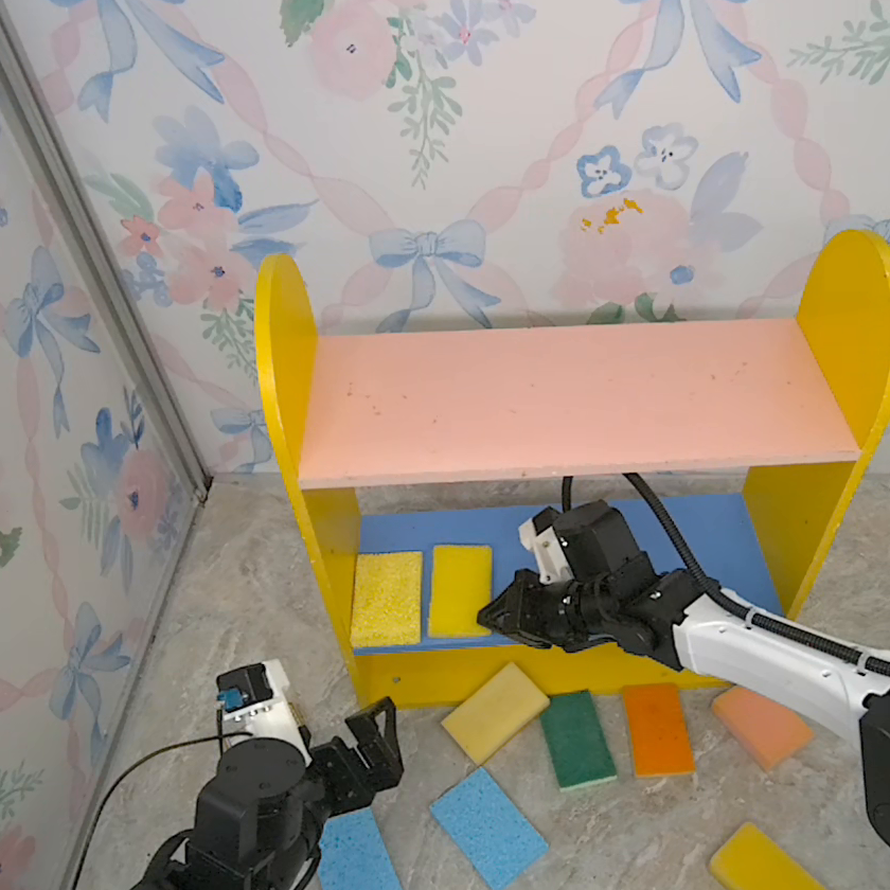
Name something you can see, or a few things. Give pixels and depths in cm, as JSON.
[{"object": "orange scrub sponge", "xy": [659, 721], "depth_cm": 96.2}, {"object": "dark green scrub sponge", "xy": [571, 728], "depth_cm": 94.6}, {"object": "yellow shelf unit frame", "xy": [800, 508], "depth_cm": 75.2}, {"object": "pale yellow sponge", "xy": [508, 702], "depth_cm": 96.1}]
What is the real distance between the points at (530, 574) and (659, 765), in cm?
30.4
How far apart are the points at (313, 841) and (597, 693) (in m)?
0.469
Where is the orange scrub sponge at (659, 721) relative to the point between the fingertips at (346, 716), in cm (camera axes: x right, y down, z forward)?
32.6, 5.0, 22.9
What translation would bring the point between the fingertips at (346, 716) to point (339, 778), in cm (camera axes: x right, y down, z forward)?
1.8, 2.9, -10.1
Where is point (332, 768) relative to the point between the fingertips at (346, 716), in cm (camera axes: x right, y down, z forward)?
1.3, 2.1, -10.4
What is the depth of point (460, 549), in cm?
92.5
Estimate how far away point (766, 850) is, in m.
0.855
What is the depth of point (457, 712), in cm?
96.1
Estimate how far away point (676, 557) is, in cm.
66.4
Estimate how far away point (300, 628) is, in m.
1.057
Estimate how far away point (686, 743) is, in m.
0.941
